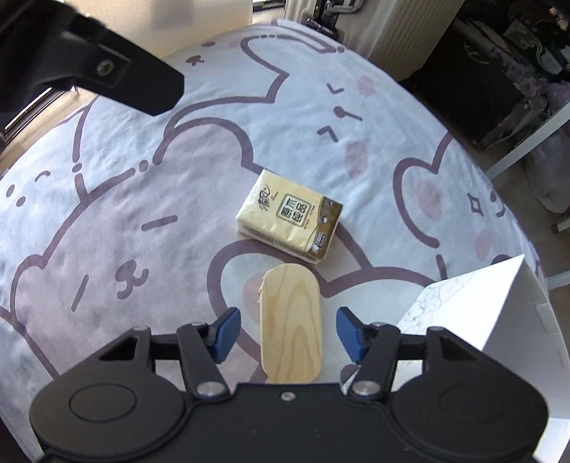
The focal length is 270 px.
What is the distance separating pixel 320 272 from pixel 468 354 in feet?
0.516

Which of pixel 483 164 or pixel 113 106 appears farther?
pixel 483 164

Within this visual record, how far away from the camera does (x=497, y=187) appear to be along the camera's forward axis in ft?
1.839

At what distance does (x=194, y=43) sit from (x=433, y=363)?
48.4 centimetres

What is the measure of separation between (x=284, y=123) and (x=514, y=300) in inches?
10.86

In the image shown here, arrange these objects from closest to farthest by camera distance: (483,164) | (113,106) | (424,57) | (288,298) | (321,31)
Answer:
(288,298)
(113,106)
(321,31)
(424,57)
(483,164)

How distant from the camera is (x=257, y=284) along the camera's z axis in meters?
0.208

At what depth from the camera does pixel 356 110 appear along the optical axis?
0.946ft

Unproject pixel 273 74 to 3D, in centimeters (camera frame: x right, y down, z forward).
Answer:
(-2.2, -22.3, 29.1)

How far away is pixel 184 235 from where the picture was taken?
209 mm

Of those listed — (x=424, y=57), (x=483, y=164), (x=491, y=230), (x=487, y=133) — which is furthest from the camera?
(x=483, y=164)

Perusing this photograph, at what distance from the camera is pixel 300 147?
0.256 metres

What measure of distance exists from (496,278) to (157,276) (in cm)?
24.8

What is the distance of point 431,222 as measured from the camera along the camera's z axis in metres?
0.260

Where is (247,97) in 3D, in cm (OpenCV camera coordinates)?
(-5.0, -17.3, 26.9)

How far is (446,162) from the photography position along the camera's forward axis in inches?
11.44

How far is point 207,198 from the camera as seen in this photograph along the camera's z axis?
0.223m

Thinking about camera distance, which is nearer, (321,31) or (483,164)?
(321,31)

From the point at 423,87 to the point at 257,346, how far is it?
2.489 ft

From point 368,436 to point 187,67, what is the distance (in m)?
0.399

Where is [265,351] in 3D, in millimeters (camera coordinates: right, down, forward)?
(-17, 72, 174)

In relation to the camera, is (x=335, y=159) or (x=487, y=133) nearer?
(x=335, y=159)

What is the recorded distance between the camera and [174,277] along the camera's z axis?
19.7 cm
